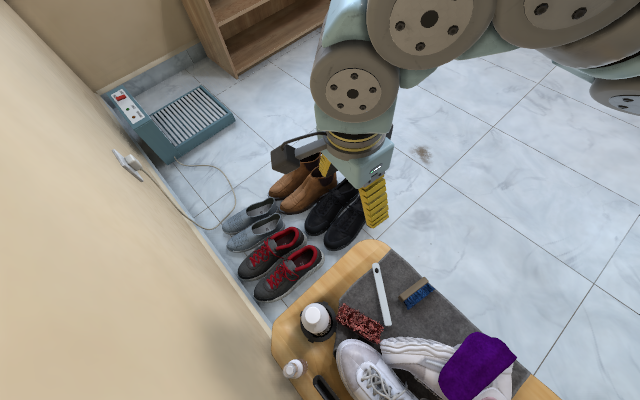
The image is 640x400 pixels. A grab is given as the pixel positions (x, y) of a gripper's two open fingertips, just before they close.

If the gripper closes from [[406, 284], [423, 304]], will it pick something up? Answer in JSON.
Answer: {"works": true}

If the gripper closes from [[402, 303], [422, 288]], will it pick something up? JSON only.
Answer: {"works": false, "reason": "finger_hits_object"}

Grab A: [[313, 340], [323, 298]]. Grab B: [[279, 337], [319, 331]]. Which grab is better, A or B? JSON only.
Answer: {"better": "A", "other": "slips"}

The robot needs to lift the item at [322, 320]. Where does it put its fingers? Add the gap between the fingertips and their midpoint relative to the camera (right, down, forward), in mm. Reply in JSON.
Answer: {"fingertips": [[294, 320], [333, 313]], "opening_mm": 85, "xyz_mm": [-13, 251, 584]}

